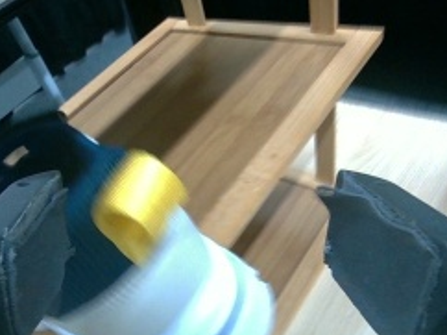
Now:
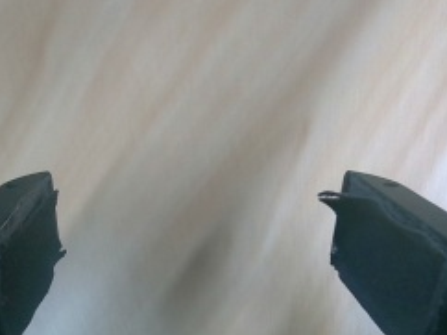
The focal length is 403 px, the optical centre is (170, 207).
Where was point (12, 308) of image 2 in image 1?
on the gripper
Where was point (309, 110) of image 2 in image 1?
out of view
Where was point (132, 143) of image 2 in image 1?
out of view
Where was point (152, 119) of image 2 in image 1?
out of view
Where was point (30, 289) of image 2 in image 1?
on the gripper
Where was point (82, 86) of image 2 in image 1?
out of view
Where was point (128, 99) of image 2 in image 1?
out of view
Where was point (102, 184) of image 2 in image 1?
out of view
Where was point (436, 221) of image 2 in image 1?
on the gripper
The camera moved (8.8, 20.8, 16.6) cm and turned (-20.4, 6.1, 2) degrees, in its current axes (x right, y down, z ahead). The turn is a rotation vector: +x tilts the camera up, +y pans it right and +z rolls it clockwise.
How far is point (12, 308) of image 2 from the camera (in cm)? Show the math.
Match in image 1: it moves with the camera, so can't triangulate
Estimated depth ≈ 7.7 cm
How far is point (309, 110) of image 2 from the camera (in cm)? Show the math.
Match in image 1: out of view, so can't triangulate
Estimated depth ≈ 14.8 cm
